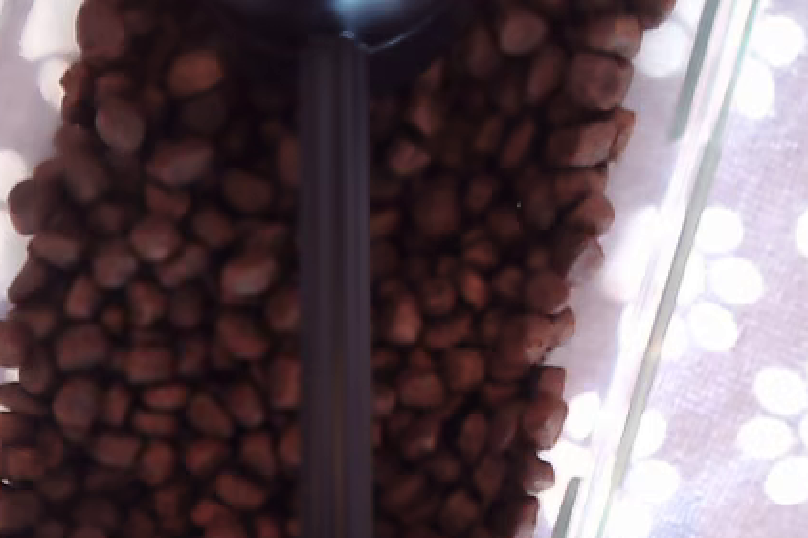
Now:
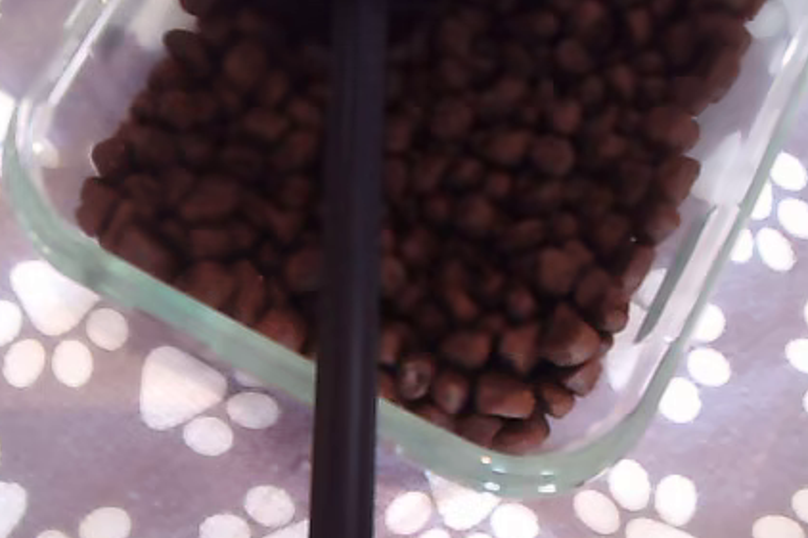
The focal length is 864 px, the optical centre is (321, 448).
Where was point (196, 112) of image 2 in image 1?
[45, 460]
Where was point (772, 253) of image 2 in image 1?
[711, 333]
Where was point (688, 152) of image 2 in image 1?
[555, 354]
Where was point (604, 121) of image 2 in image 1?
[464, 345]
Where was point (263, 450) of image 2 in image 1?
out of view
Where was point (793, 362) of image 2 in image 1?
[748, 450]
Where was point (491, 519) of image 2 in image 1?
out of view
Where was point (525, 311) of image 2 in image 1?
out of view
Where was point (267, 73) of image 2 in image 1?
[101, 401]
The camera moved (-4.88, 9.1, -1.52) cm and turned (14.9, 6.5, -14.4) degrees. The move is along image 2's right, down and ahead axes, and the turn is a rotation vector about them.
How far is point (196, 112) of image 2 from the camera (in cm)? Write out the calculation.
Same point in image 1: (45, 460)
Lens distortion: small
With the camera's turn undone = (45, 460) rotated by (-14.9, -6.5, 14.4) degrees = (-100, 605)
Parallax in y = 605 - 112 = 493 px
Pixels from centre = 605 - 448 = 157 px
Depth = (focal length × move down - pixels from centre × move ahead) / parallax = (864 × 9.1 - 157 × (-1.52)) / 493 = (7862.4 - (-238.64)) / 493 = 8101.04 / 493 = 16.4 cm
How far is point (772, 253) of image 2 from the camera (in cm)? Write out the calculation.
Same point in image 1: (711, 333)
Lens distortion: small
With the camera's turn undone = (711, 333) rotated by (-14.9, -6.5, 14.4) degrees = (591, 643)
Parallax in y = 643 - 253 = 390 px
Pixels from centre = 643 - 448 = 195 px
Depth = (focal length × move down - pixels from centre × move ahead) / parallax = (864 × 9.1 - 195 × (-1.52)) / 390 = (7862.4 - (-296.4)) / 390 = 8158.8 / 390 = 20.9 cm
